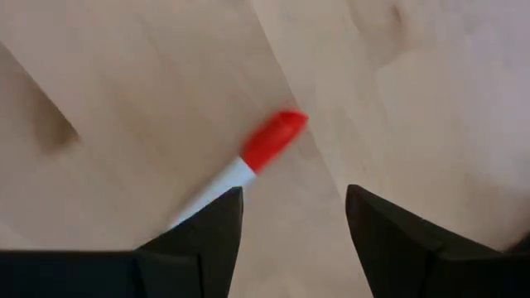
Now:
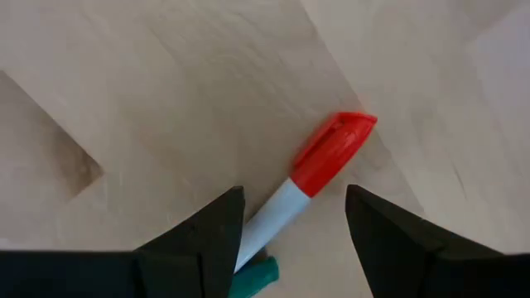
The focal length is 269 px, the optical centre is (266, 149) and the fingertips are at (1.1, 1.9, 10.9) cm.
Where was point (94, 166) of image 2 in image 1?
[72, 133]
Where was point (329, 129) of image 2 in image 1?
[272, 122]
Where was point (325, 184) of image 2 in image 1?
[266, 162]
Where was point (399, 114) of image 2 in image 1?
[323, 115]
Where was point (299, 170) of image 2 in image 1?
[246, 150]
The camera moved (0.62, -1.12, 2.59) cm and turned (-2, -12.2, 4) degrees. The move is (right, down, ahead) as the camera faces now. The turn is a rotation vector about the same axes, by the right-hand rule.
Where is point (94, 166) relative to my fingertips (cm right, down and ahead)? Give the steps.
In image 1: (72, 133)
Lens distortion: small
Corrected for the turn = (72, 133) rotated by (2, 12.2, -4) degrees = (147, 136)
Parallax in x = 147 - 94 = 53 px
Pixels from centre = 147 - 266 = -119 px
Depth = (focal length * move right - pixels from centre * move ahead) / parallax = (269 * 0.62 - (-119) * 2.59) / 53 = (166.78 - (-308.21)) / 53 = 474.99 / 53 = 9.0 cm
Right of the camera = (x - centre x) * depth / focal length = (94 - 266) * 9.0 / 269 = -5.8 cm
Down from the camera = (y - centre y) * depth / focal length = (166 - 149) * 9.0 / 269 = 0.6 cm
Offset = (right, down, depth) - fingertips = (-5.8, 0.6, 9.0) - (1.1, 1.9, 10.9) = (-6.9, -1.3, -1.9) cm
Between the fingers? no
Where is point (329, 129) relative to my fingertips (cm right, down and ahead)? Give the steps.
In image 1: (272, 122)
Lens distortion: small
Corrected for the turn = (272, 122) rotated by (2, 12.2, -4) degrees = (328, 109)
Parallax in y = 109 - 129 = -20 px
Pixels from centre = 109 - 149 = -40 px
Depth = (focal length * move down - pixels from centre * move ahead) / parallax = (269 * (-1.12) - (-40) * 2.59) / (-20) = (-301.28 - (-103.6)) / (-20) = -197.68 / (-20) = 9.9 cm
Right of the camera = (x - centre x) * depth / focal length = (329 - 266) * 9.9 / 269 = 2.3 cm
Down from the camera = (y - centre y) * depth / focal length = (129 - 149) * 9.9 / 269 = -0.7 cm
Offset = (right, down, depth) - fingertips = (2.3, -0.7, 9.9) - (1.1, 1.9, 10.9) = (1.2, -2.6, -1.0) cm
Between the fingers? no
